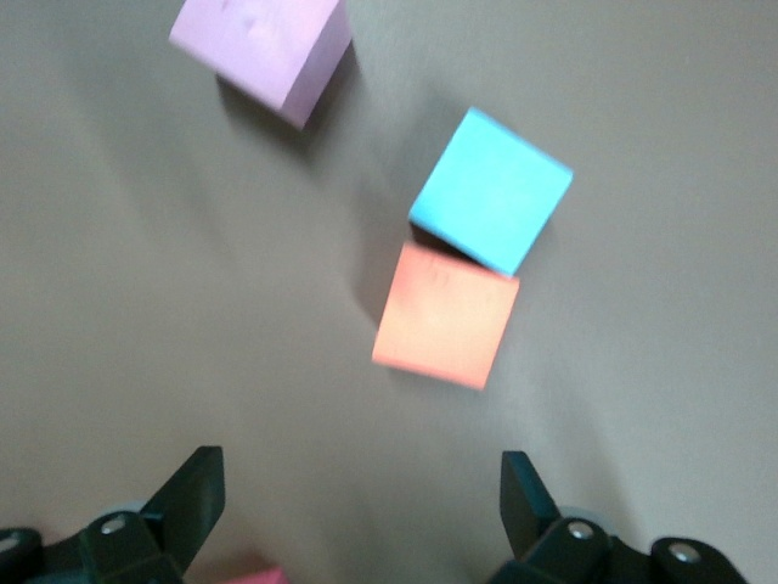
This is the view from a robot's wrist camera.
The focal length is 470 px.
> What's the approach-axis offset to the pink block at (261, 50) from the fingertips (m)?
About 0.073 m
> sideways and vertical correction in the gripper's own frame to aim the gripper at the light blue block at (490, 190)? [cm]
Right 5.8 cm, up 10.8 cm
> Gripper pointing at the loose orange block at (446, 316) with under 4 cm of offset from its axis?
No
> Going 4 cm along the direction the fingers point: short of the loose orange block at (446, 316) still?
Yes
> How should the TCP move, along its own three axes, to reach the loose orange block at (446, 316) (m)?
Right 0.038 m, up 0.045 m, forward 0.084 m
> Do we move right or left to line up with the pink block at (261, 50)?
Left
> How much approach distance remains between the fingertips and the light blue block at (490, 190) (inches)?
About 3.1 in
